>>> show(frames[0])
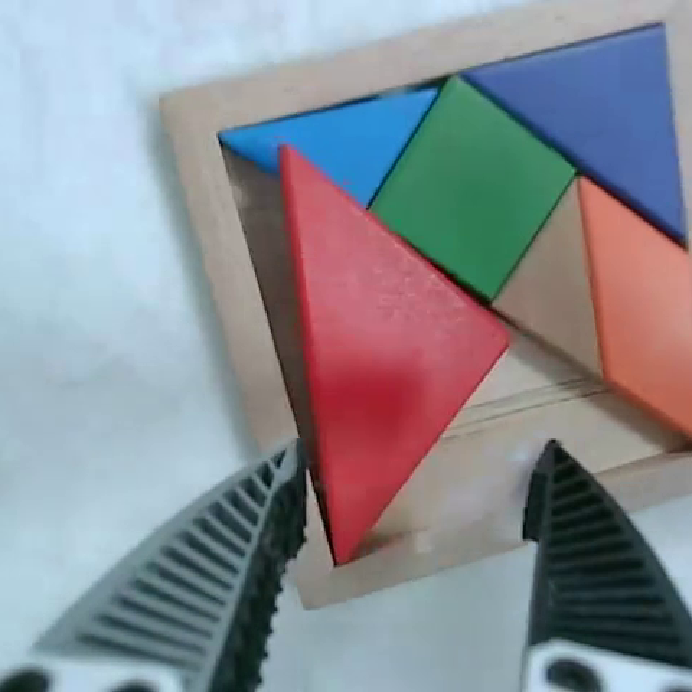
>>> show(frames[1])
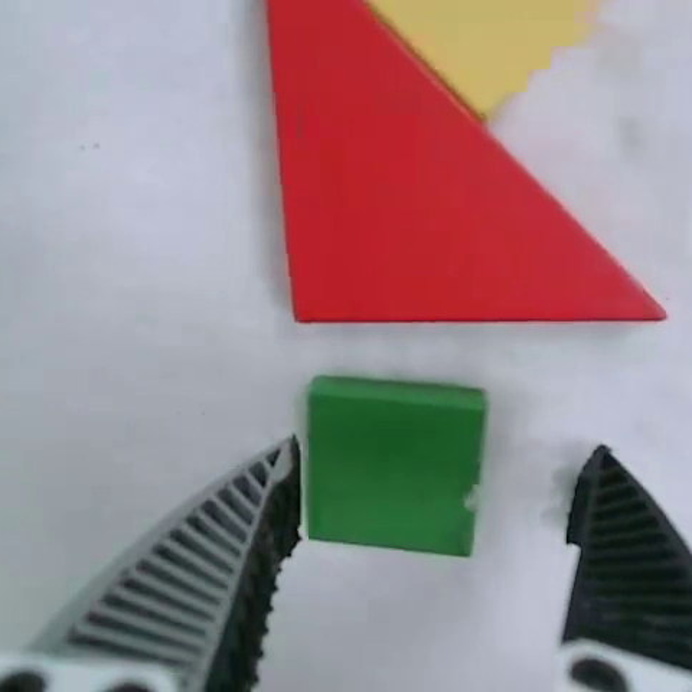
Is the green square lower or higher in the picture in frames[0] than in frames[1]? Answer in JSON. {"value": "higher"}
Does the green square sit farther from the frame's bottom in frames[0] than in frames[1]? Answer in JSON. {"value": "yes"}
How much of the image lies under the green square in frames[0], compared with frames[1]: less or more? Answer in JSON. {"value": "more"}
